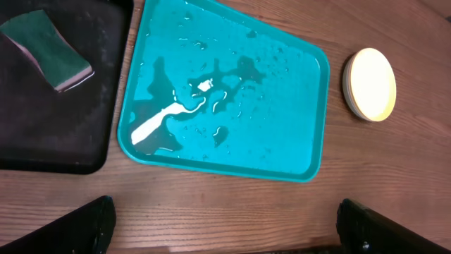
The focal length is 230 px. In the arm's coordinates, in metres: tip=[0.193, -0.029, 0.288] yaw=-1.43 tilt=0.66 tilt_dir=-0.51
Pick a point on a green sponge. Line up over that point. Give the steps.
Green sponge: pixel (29, 29)
Where the gripper would land: (145, 157)
Error right in the image ≈ -0.147 m
Error up in the image ≈ 0.164 m
Image right, in the arm's axes = (cos(yaw), sin(yaw)) = (cos(-1.43), sin(-1.43)) = (0.140, -0.990)
Image up, in the arm's axes = (-sin(yaw), cos(yaw)) = (0.990, 0.140)
Move = error right * image right + error up * image up = -0.147 * (0.140, -0.990) + 0.164 * (0.990, 0.140) = (0.142, 0.168) m
Target = tip + move = (0.193, -0.029) + (0.142, 0.168) = (0.335, 0.139) m
Length of the move = sqrt(0.142^2 + 0.168^2) = 0.220 m
Lined up already (within 0.02 m)? 0.220 >= 0.02, so no
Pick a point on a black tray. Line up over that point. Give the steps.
Black tray: pixel (55, 124)
Where the gripper would land: (145, 157)
Error right in the image ≈ -0.122 m
Error up in the image ≈ 0.048 m
Image right, in the arm's axes = (cos(yaw), sin(yaw)) = (cos(-1.43), sin(-1.43)) = (0.140, -0.990)
Image up, in the arm's axes = (-sin(yaw), cos(yaw)) = (0.990, 0.140)
Move = error right * image right + error up * image up = -0.122 * (0.140, -0.990) + 0.048 * (0.990, 0.140) = (0.030, 0.128) m
Target = tip + move = (0.193, -0.029) + (0.030, 0.128) = (0.223, 0.099) m
Length of the move = sqrt(0.030^2 + 0.128^2) = 0.131 m
Lined up already (within 0.02 m)? 0.131 >= 0.02, so no
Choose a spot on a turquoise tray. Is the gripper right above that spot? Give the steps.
Turquoise tray: pixel (223, 116)
Where the gripper would land: (145, 157)
Error right in the image ≈ 0.134 m
Error up in the image ≈ 0.073 m
Image right, in the arm's axes = (cos(yaw), sin(yaw)) = (cos(-1.43), sin(-1.43)) = (0.140, -0.990)
Image up, in the arm's axes = (-sin(yaw), cos(yaw)) = (0.990, 0.140)
Move = error right * image right + error up * image up = 0.134 * (0.140, -0.990) + 0.073 * (0.990, 0.140) = (0.091, -0.122) m
Target = tip + move = (0.193, -0.029) + (0.091, -0.122) = (0.284, -0.151) m
Length of the move = sqrt(0.091^2 + (-0.122)^2) = 0.152 m
Lined up (within 0.02 m)? 0.152 >= 0.02, so no
